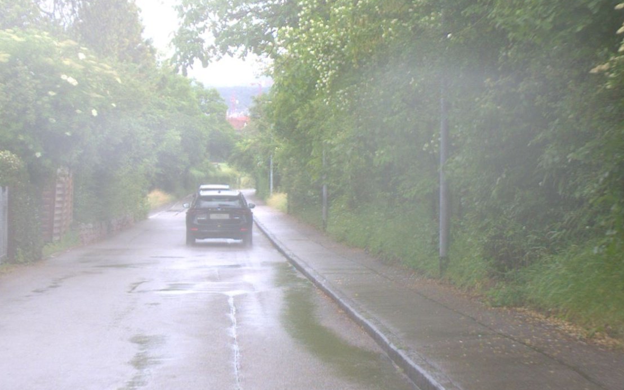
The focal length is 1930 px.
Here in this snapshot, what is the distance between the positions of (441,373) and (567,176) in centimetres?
756

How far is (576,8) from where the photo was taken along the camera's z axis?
1390 centimetres

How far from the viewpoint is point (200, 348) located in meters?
17.3

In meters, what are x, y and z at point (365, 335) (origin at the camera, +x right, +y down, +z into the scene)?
(0.52, 1.35, 18.72)

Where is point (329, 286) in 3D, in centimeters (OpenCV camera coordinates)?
(25, 132, 2815)

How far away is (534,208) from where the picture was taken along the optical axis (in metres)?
21.0

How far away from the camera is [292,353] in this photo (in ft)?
55.6

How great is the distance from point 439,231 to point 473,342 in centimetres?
1648

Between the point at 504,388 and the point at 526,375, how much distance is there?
927 mm

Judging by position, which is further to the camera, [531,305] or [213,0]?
[213,0]

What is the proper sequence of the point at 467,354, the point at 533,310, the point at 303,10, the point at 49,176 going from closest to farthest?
1. the point at 467,354
2. the point at 533,310
3. the point at 303,10
4. the point at 49,176

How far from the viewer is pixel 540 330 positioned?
55.6 feet

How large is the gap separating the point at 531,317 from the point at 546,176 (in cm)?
282

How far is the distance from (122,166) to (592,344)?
42.1 meters

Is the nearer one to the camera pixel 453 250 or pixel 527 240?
pixel 527 240

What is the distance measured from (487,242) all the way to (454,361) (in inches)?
472

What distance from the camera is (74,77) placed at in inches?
1470

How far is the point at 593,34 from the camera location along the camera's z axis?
13.7 meters

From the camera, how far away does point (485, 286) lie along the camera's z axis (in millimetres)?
24073

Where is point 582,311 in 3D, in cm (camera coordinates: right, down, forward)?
(241, 104, 1739)

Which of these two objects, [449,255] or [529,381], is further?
[449,255]

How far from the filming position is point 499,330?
17.3 meters

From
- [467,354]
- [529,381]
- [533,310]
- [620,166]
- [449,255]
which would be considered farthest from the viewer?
[449,255]
